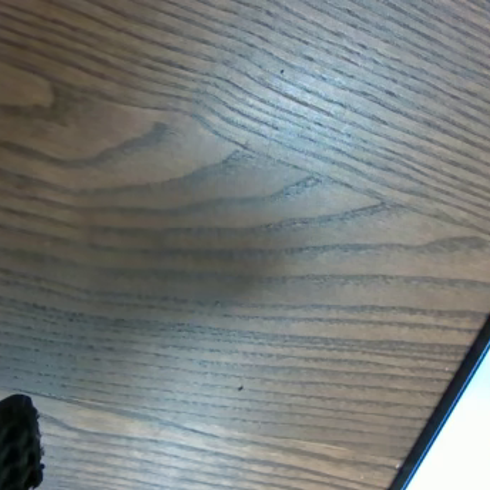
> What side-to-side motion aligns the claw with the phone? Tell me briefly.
That's 101 millimeters to the right.
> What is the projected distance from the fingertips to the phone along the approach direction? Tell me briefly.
About 95 millimeters along the axis.
